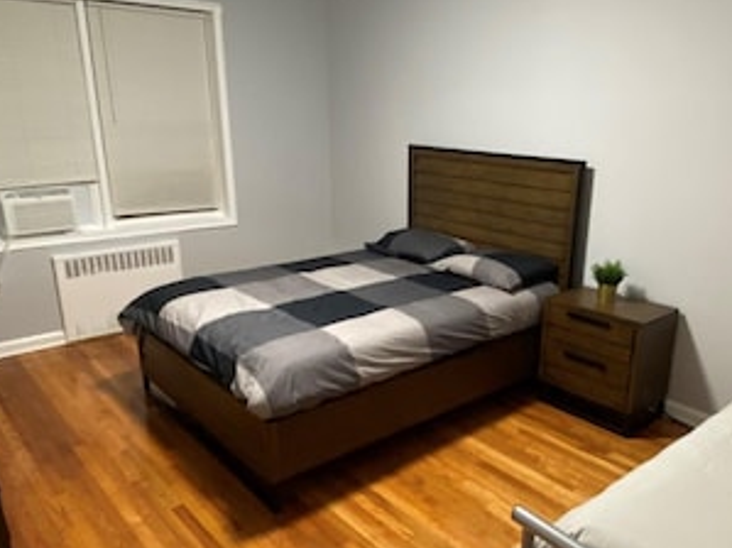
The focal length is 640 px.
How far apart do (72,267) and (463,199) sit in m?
2.45

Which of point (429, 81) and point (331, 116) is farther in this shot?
point (331, 116)

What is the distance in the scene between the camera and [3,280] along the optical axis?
4.00 m

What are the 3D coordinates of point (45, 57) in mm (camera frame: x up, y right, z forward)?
(1231, -1800, 3951)

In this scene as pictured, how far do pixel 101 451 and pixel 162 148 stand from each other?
217 centimetres

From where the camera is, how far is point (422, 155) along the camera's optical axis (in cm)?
425

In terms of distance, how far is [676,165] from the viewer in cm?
292

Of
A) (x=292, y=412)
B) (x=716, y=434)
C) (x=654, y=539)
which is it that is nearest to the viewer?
(x=654, y=539)

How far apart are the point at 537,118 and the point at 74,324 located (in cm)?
309

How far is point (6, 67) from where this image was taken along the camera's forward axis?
386 centimetres

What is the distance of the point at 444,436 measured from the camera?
305cm

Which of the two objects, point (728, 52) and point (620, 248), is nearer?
point (728, 52)

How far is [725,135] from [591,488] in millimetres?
1663

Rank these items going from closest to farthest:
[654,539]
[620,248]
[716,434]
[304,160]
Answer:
[654,539] → [716,434] → [620,248] → [304,160]

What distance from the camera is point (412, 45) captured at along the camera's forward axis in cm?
423

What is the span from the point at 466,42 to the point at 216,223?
213cm

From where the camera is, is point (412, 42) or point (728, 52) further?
point (412, 42)

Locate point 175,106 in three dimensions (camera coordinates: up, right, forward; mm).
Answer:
(1098, -1224, 4446)

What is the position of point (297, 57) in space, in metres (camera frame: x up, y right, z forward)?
(1.58, -0.47, 4.85)

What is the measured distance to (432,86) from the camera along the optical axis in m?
4.16

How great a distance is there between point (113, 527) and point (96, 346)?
1.93m

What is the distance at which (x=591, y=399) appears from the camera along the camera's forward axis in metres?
3.06

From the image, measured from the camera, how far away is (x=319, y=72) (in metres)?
4.98
